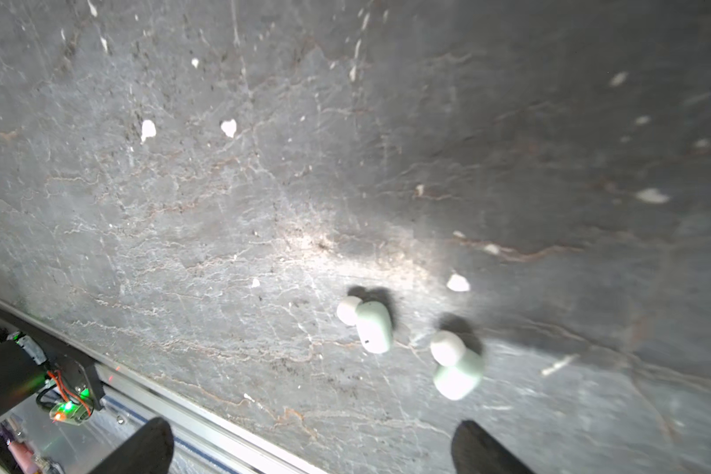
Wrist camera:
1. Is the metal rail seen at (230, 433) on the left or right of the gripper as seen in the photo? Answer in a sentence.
For alignment with the metal rail seen at (230, 433), the direction of travel is left.
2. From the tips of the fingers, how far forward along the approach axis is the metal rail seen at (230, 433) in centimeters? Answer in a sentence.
Looking down the gripper's axis, the fingertips are behind the metal rail seen at (230, 433) by 9.5 cm.
